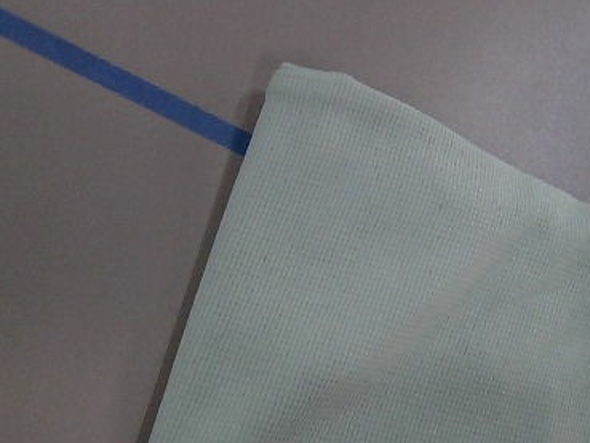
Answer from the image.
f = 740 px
Q1. Determine whether the spot at (331, 224) is positioned at a distance of less than 0.5 metres from the camera.
a. No
b. Yes
A1. b

Q2. Where along the depth axis is the spot at (106, 439), counting from the camera?
a. 0.10 metres
b. 0.25 metres
c. 0.39 metres
d. 0.16 metres
A2. b

Q3. Camera-to-spot at (502, 343) range?
a. 0.15 metres
b. 0.28 metres
c. 0.53 metres
A3. b

Q4. Tell me the distance between the spot at (338, 223) and the spot at (106, 439).
a. 0.06 metres
b. 0.20 metres
c. 0.03 metres
d. 0.11 metres
A4. d

Q5. Hey, which is nearer the camera, the spot at (454, 119) or the spot at (427, 408)?
a. the spot at (454, 119)
b. the spot at (427, 408)
A5. b

